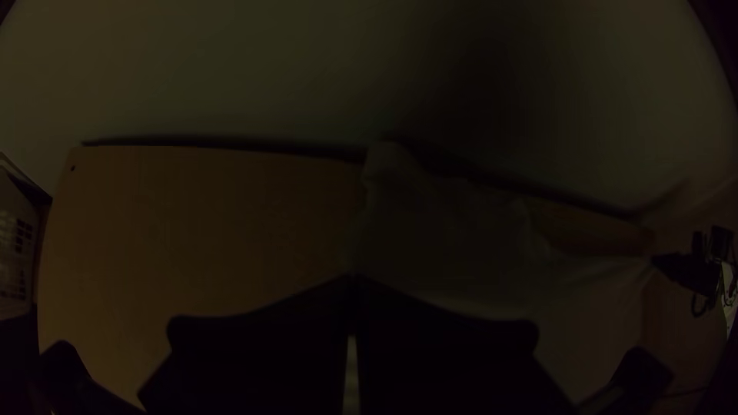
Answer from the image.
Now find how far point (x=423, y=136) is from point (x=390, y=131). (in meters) Around 0.030 meters, point to point.
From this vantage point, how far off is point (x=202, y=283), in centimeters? About 16.8 centimeters.
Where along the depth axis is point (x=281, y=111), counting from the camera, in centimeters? 19.4 centimeters.
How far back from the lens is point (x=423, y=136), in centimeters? About 22.3 centimeters from the camera.
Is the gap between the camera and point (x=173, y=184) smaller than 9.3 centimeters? No.
